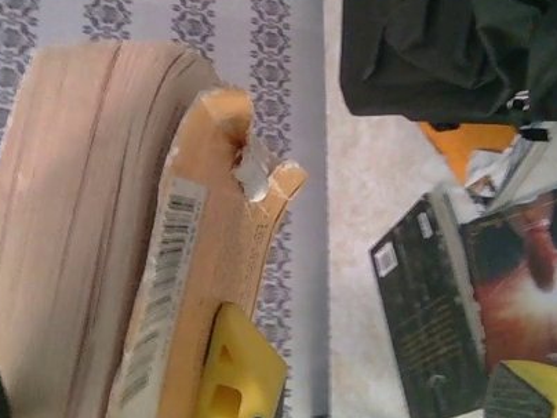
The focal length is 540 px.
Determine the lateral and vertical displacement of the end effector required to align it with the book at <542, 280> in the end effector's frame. right by 23.7 cm, down by 18.3 cm
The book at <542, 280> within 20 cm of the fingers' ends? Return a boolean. false
